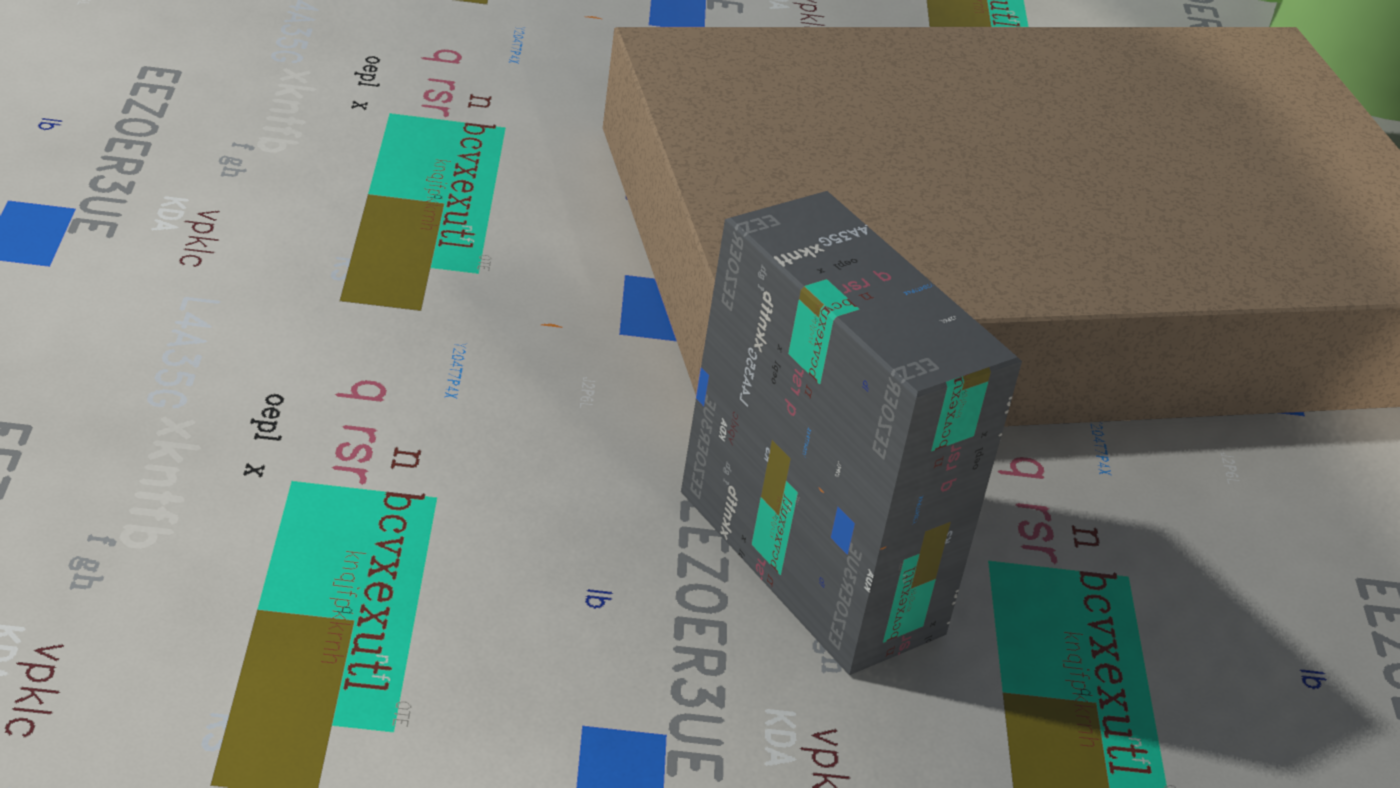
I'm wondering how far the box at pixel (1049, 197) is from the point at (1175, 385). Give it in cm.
6.2 centimetres
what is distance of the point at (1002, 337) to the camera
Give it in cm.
55.3 centimetres
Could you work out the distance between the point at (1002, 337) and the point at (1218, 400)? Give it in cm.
7.1 centimetres
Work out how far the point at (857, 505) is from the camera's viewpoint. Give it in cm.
47.3 centimetres
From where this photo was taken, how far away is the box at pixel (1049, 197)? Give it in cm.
59.7 centimetres
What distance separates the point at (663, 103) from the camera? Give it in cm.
60.9 centimetres
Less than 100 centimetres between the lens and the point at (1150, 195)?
yes
